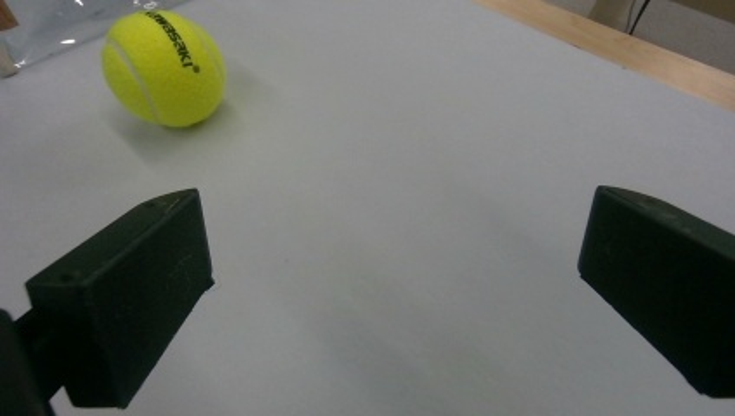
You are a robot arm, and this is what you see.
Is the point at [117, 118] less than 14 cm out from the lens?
No
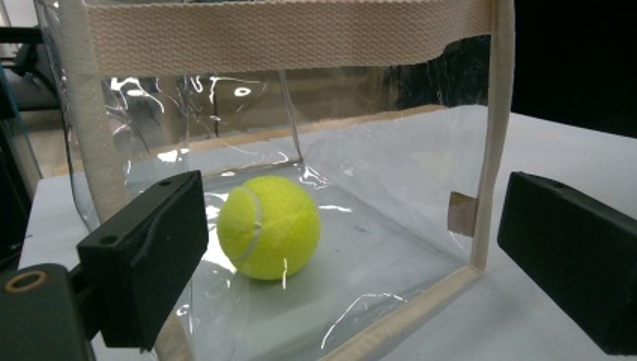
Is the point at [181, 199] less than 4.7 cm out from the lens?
No
